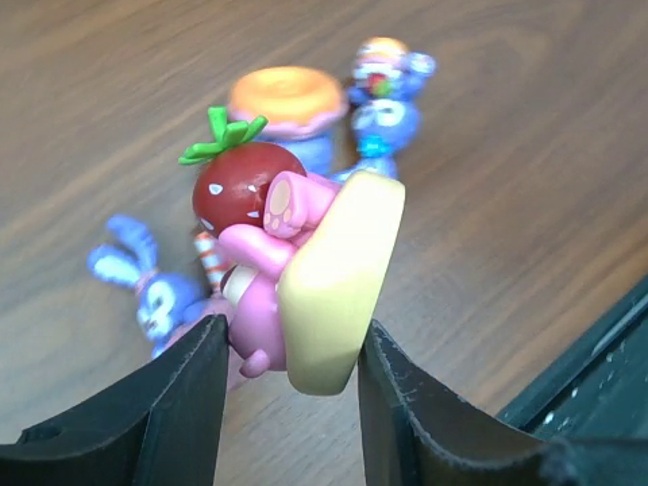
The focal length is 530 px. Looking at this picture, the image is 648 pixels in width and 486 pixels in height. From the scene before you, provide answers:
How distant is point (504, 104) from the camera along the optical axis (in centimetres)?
34.3

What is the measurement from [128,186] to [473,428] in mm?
240

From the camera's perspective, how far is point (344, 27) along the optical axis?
32.4cm

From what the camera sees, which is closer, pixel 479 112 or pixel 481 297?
pixel 481 297

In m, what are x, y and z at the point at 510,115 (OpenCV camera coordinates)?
(0.122, -0.083, 0.343)

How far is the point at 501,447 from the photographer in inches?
1.52

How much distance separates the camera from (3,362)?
24.3 cm

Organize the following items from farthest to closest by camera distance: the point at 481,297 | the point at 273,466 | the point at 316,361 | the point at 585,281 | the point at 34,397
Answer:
1. the point at 585,281
2. the point at 481,297
3. the point at 273,466
4. the point at 34,397
5. the point at 316,361

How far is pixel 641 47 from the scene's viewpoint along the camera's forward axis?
385 mm

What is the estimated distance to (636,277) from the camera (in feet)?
1.130

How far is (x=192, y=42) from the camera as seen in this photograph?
11.68 inches

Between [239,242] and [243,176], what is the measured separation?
0.017 meters

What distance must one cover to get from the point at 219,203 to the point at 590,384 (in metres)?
0.283

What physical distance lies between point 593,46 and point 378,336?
0.347 m

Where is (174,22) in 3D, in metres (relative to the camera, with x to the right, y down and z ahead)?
(-0.085, -0.125, 0.296)

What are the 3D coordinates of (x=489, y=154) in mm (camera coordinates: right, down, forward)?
(105, -56, 333)

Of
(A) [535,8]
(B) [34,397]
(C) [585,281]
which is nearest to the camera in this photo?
(B) [34,397]

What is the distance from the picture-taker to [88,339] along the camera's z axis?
0.254 m

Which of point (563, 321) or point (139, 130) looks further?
point (563, 321)

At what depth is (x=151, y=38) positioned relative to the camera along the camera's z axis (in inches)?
11.46

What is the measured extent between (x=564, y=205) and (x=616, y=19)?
0.158 metres

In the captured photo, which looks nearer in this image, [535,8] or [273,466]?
[273,466]

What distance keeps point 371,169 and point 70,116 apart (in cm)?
16.0
